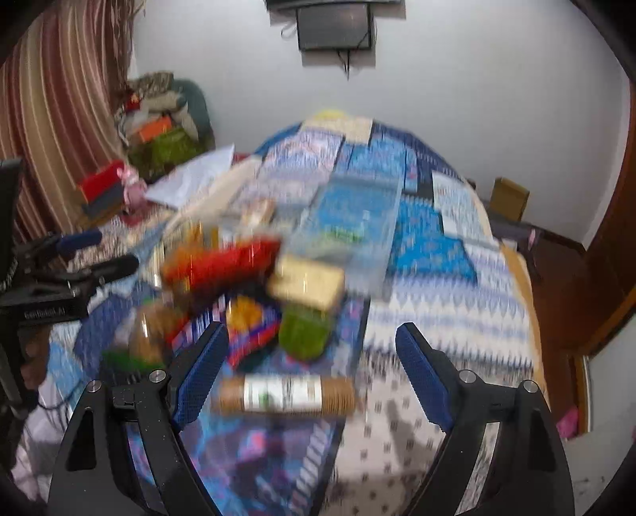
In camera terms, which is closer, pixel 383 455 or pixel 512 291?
pixel 383 455

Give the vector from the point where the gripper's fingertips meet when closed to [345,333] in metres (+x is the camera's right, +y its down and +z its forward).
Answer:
(0.034, 0.034, 0.111)

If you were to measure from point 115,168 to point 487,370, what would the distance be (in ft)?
4.609

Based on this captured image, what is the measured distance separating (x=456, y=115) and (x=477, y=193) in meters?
0.522

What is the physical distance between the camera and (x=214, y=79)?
123.3 cm

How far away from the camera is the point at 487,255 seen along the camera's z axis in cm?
31.9

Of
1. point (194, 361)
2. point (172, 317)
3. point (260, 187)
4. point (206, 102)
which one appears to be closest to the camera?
point (194, 361)

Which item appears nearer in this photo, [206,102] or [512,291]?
[512,291]

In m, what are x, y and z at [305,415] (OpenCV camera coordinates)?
(-0.004, 0.116, 0.162)

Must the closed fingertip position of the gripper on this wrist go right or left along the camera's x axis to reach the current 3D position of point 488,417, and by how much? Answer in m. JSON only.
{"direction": "right", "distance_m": 0.056}

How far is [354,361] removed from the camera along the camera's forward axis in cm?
21.5

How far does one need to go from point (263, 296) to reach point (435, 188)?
1.454 feet

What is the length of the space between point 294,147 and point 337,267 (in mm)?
421

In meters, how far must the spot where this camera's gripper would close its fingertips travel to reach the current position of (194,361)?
0.067

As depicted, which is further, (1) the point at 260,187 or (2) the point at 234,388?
(1) the point at 260,187

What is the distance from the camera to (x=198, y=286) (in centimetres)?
19.3

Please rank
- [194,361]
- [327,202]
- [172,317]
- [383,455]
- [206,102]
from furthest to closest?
[206,102]
[327,202]
[172,317]
[383,455]
[194,361]

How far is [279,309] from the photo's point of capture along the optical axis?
0.811ft

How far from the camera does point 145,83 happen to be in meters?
1.174

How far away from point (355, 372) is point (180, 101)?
1.813 metres

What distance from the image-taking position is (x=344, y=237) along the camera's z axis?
1.139ft

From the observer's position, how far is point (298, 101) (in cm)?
124.7

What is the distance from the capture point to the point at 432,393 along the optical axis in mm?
69

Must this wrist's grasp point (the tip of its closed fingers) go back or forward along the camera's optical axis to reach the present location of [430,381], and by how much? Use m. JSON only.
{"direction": "back", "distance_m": 0.057}

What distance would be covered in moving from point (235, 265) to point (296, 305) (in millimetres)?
71

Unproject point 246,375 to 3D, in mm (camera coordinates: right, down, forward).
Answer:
(-60, 104, 208)

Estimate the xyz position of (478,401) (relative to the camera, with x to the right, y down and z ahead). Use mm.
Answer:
(52, 43, 54)
